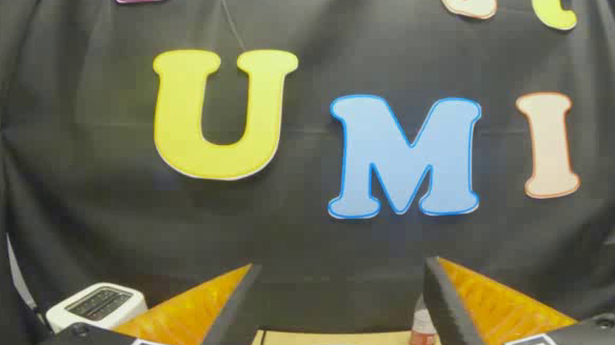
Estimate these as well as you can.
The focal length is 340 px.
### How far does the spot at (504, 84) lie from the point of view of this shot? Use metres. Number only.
0.729

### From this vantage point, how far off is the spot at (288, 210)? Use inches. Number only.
29.9

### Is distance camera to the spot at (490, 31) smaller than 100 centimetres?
yes

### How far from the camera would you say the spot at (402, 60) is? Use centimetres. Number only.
73.8

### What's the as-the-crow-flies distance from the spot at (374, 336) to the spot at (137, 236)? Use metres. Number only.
0.663

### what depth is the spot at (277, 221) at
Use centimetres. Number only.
76.4

